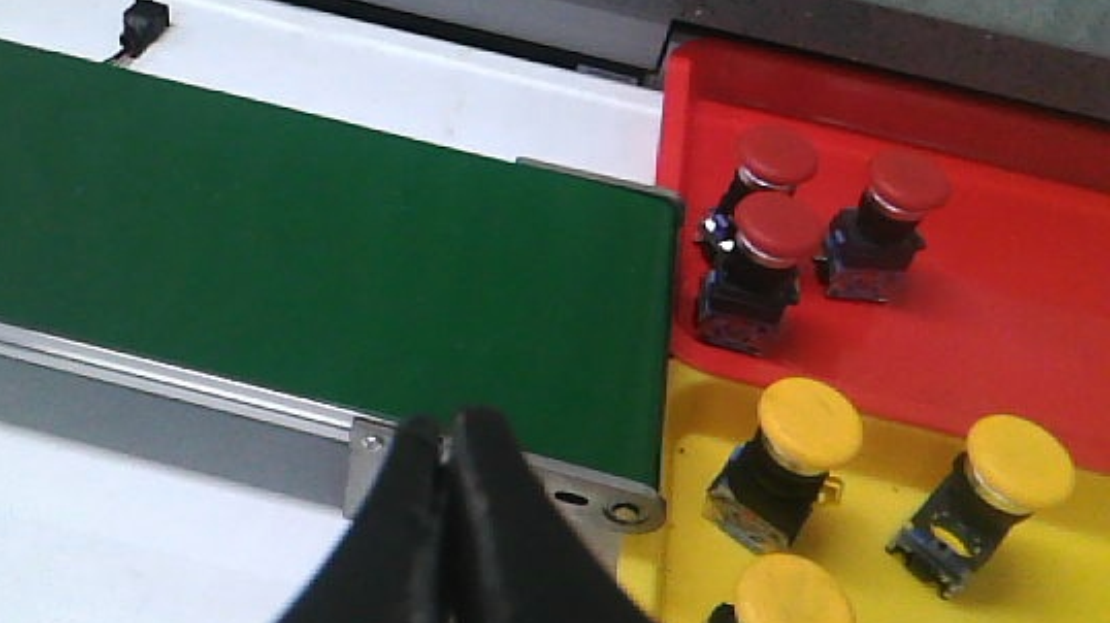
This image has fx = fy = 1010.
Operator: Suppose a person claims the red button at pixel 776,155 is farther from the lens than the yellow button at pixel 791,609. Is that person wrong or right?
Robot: right
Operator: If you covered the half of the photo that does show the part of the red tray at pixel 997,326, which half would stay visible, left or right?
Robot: left
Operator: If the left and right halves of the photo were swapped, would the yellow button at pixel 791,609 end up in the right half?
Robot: no
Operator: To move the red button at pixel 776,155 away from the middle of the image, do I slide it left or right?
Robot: right
